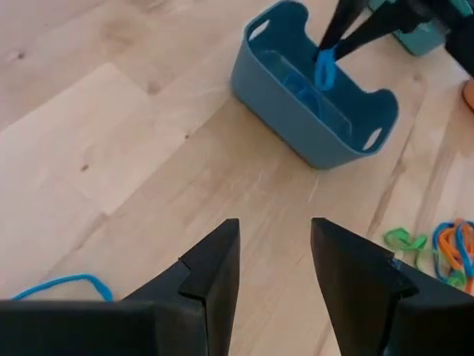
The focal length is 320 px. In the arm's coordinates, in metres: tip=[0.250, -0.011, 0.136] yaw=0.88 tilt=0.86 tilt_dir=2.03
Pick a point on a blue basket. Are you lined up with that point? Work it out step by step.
Blue basket: at (315, 119)
Spot straight below the gripper: (172, 281)
Error right in the picture: about 0.090 m
Error up in the picture: about 0.124 m
Picture right, in the arm's axes = (cos(yaw), sin(yaw)) = (cos(0.88), sin(0.88)) = (0.637, 0.771)
Picture up, in the arm's axes = (-sin(yaw), cos(yaw)) = (-0.771, 0.637)
Move = error right * picture right + error up * picture up = 0.090 * (0.637, 0.771) + 0.124 * (-0.771, 0.637) = (-0.038, 0.148) m
Target = tip + move = (0.250, -0.011) + (-0.038, 0.148) = (0.212, 0.137) m
Length of the move = sqrt((-0.038)^2 + 0.148^2) = 0.153 m
Lined up (within 0.02 m)? 0.153 >= 0.02, so no
